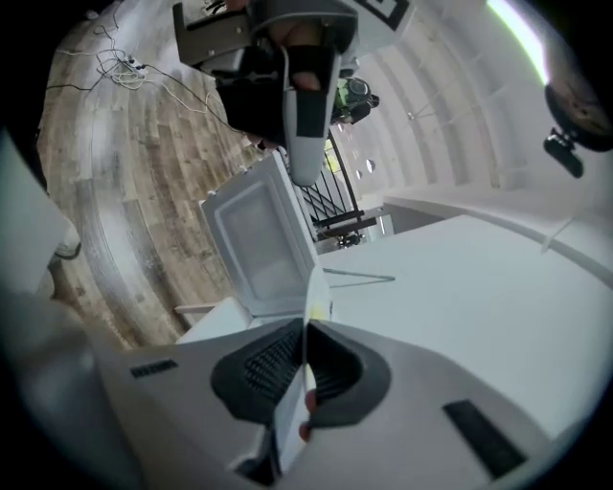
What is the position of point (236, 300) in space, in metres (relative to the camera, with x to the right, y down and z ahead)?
(-0.198, 0.152, 0.363)

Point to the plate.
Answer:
[314, 292]

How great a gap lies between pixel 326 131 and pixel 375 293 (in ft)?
2.764

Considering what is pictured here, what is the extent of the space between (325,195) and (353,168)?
2.466m

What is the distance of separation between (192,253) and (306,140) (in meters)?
0.830

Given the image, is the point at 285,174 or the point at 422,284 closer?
the point at 285,174

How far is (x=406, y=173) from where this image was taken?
4.117m

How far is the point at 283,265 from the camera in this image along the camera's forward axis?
12.42 inches

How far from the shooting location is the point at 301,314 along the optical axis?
32.8 cm

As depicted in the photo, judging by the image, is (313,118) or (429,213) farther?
(429,213)

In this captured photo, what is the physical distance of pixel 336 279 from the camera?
1040mm

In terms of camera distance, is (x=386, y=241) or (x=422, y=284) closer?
(x=422, y=284)

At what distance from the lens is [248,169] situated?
27.0 centimetres

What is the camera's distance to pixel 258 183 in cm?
27.3

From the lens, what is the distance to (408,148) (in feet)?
11.357

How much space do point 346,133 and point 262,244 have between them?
6.667m

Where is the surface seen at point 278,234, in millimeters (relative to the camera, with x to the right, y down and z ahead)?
(-61, -24, 297)

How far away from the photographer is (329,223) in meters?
3.379
